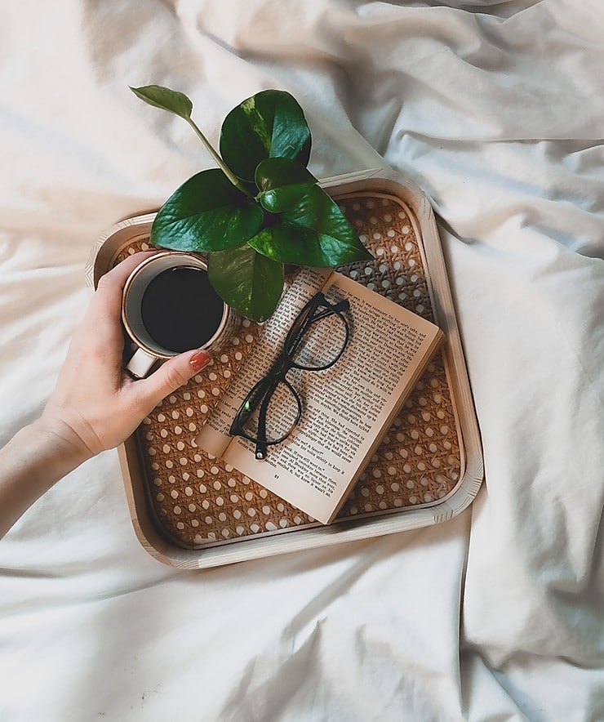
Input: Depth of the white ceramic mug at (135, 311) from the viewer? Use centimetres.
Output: 83.2 centimetres
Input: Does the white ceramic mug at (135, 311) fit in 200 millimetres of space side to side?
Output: Yes
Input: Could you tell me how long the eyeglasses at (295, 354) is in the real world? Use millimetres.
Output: 137 millimetres
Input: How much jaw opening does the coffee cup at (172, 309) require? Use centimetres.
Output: 8.9 centimetres
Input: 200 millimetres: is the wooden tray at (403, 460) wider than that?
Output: Yes
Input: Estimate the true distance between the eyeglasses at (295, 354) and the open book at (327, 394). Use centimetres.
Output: 4.2 centimetres
